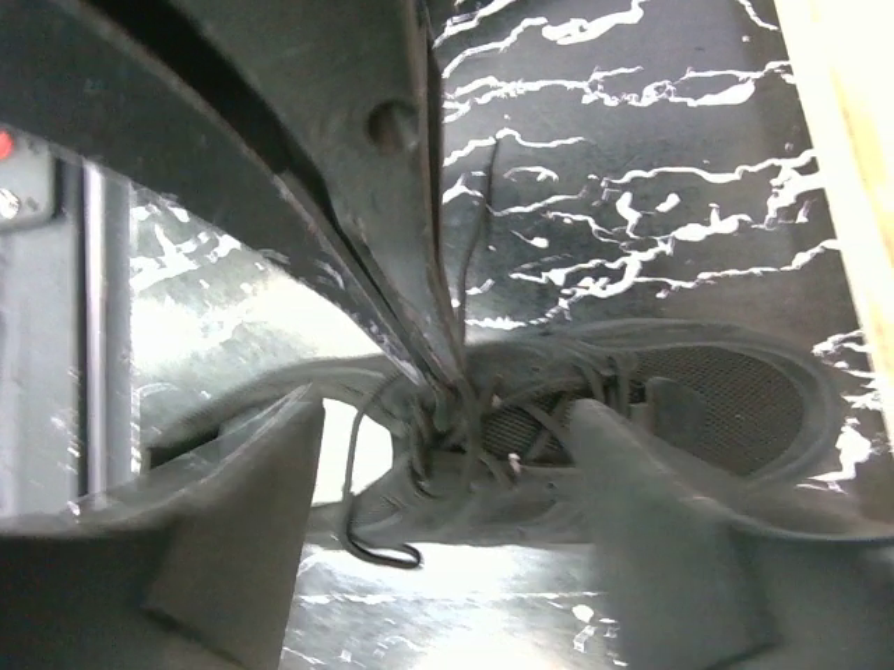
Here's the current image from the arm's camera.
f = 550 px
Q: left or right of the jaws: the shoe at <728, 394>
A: right
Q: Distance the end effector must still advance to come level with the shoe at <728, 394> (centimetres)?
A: 3.2 cm
